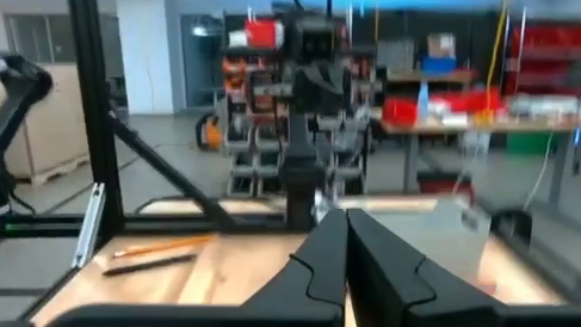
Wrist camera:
Where along the depth axis is the spot at pixel (166, 205), counting from the camera? 0.87 m.
Next: the spot at pixel (167, 222) or the spot at pixel (63, 25), which is closer to the camera? The spot at pixel (167, 222).
From the camera, how far is the spot at pixel (515, 62)? 4.15 m.
Depth of the spot at pixel (419, 5) from the viewer? 4.29 m.
